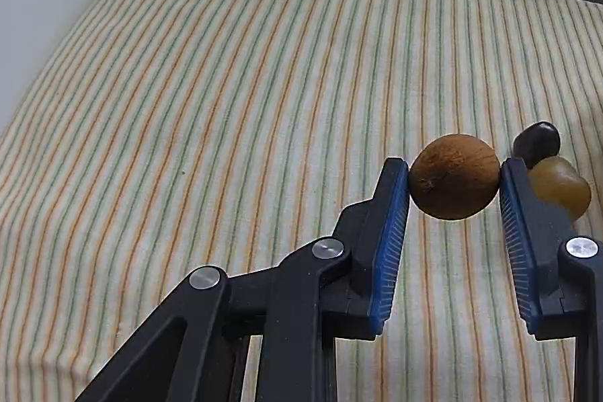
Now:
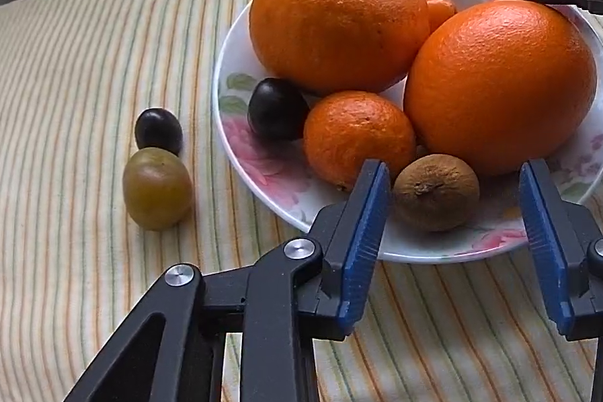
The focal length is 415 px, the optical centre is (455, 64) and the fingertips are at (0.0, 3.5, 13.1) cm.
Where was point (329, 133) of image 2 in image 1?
out of view
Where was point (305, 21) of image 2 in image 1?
out of view
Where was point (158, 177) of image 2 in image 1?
[579, 183]
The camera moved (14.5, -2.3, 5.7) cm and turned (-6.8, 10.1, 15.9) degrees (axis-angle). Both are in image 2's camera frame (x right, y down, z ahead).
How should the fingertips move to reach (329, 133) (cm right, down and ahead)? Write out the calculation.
Match in image 1: out of view, so can't triangulate
Depth by eye ≈ 12.6 cm
Right of the camera ≈ -4.0 cm
Down from the camera ≈ 2.2 cm
Offset = (right, down, depth) - fingertips = (-4.0, 2.2, 12.6) - (0.0, 3.5, 13.1) = (-4.0, -1.3, -0.5) cm
Between the fingers? maybe
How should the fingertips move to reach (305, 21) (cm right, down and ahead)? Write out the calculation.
Match in image 1: out of view, so can't triangulate
Depth by eye ≈ 13.3 cm
Right of the camera ≈ -5.1 cm
Down from the camera ≈ -1.4 cm
Offset = (right, down, depth) - fingertips = (-5.1, -1.4, 13.3) - (0.0, 3.5, 13.1) = (-5.1, -4.9, 0.2) cm
Between the fingers? no
